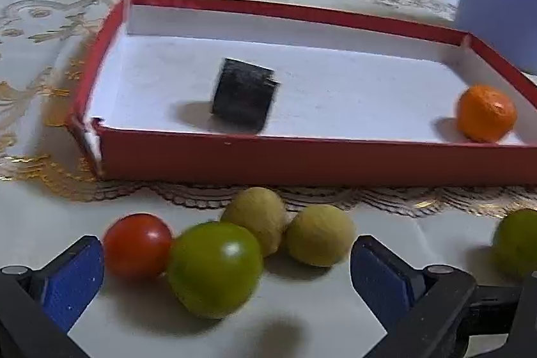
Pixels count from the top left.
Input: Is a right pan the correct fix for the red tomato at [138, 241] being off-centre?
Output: no
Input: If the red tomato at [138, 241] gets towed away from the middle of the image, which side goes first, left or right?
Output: left
